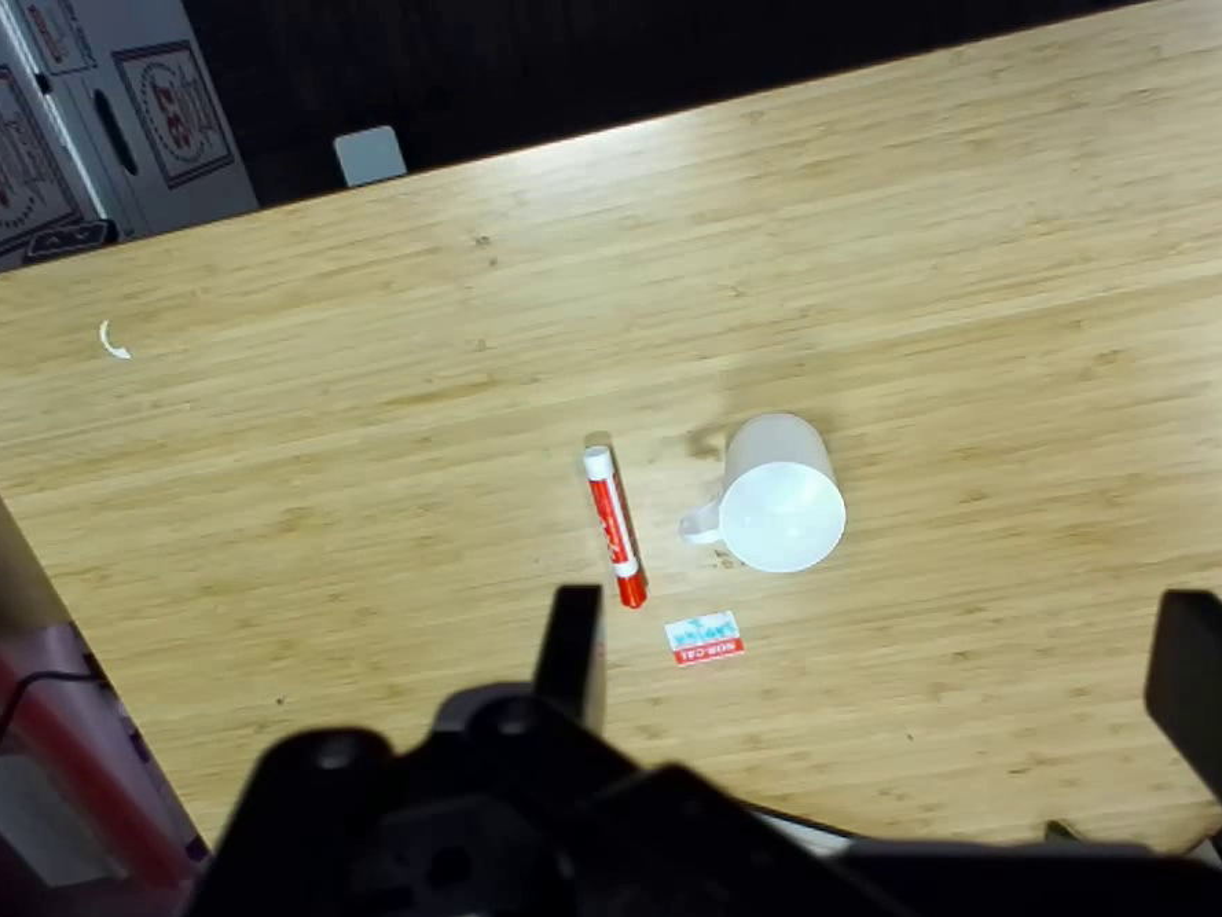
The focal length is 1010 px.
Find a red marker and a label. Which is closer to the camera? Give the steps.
Red marker: pixel (601, 465), depth ≈ 64.7 cm
Label: pixel (704, 637), depth ≈ 73.0 cm
Compare the depths: 64.7 < 73.0
Answer: red marker
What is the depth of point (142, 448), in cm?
66.9
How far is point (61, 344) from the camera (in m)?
0.637
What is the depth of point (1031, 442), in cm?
64.0
